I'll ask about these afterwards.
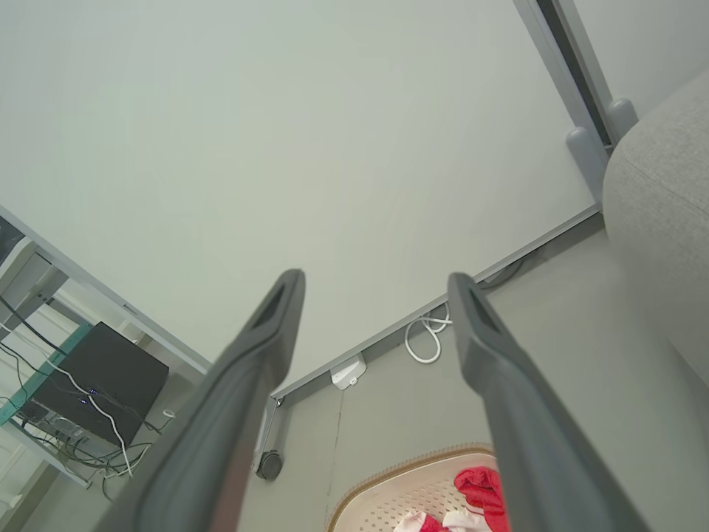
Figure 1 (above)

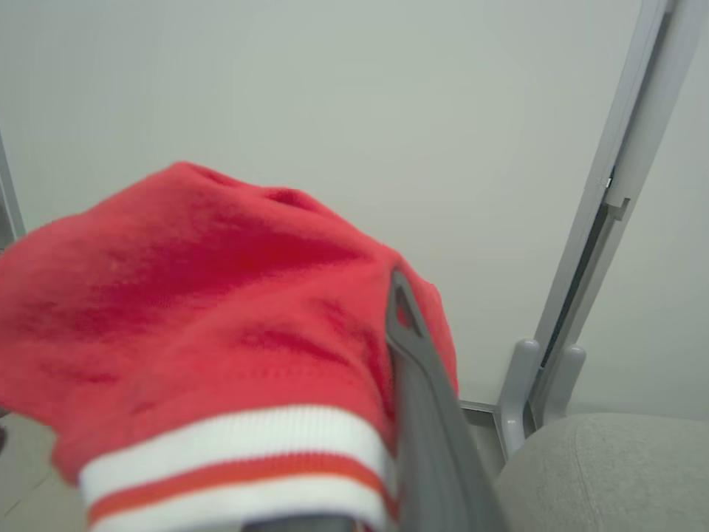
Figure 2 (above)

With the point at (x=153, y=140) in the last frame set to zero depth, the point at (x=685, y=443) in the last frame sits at -29.8 centimeters.
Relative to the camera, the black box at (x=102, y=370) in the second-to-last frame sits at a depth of 174.7 centimeters.
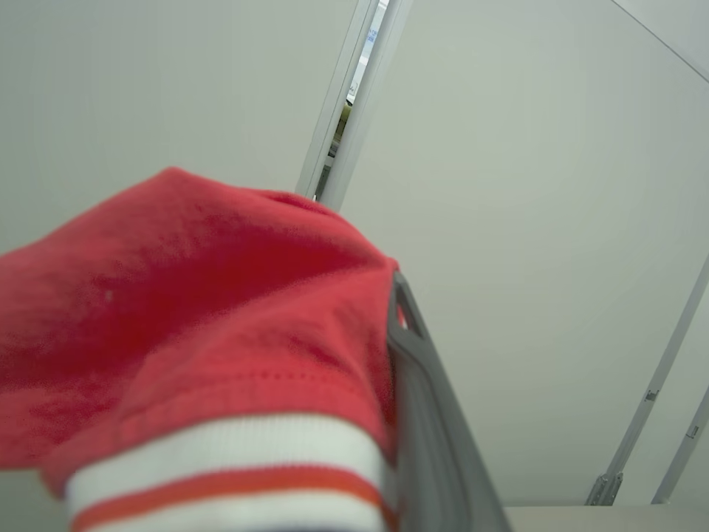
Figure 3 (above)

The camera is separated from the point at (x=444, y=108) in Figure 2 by 48.9 centimeters.
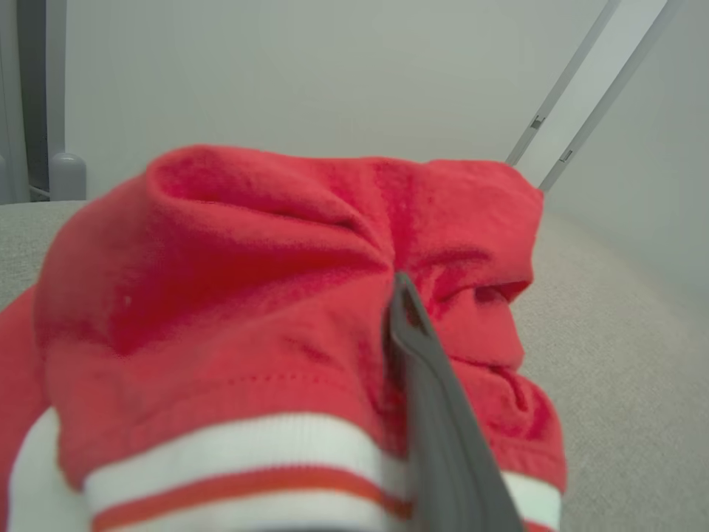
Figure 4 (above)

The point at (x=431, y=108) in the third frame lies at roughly 60.2 centimeters from the camera.
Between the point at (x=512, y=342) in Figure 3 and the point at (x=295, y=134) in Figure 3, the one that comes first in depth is the point at (x=295, y=134) in Figure 3.
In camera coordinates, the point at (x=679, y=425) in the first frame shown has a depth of 42.4 centimeters.
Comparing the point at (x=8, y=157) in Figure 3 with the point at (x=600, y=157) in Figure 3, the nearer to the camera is the point at (x=8, y=157) in Figure 3.
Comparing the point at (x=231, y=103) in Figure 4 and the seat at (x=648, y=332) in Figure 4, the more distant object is the point at (x=231, y=103) in Figure 4.
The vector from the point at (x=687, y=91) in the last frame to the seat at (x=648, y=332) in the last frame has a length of 61.4 centimeters.
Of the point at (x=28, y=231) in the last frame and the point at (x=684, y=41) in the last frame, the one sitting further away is the point at (x=684, y=41) in the last frame.
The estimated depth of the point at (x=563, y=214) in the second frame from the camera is 51.6 centimeters.
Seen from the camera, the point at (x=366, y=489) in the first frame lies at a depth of 50.4 centimeters.
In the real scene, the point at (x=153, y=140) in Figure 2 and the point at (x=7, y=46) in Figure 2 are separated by 27.6 centimeters, point to point.
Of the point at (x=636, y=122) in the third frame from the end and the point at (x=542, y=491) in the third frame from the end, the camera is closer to the point at (x=542, y=491) in the third frame from the end.
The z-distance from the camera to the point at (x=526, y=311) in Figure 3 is 78.4 centimeters.
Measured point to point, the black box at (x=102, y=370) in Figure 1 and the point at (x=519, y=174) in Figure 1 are 196.3 centimeters apart.
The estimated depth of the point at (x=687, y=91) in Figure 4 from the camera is 65.2 centimeters.
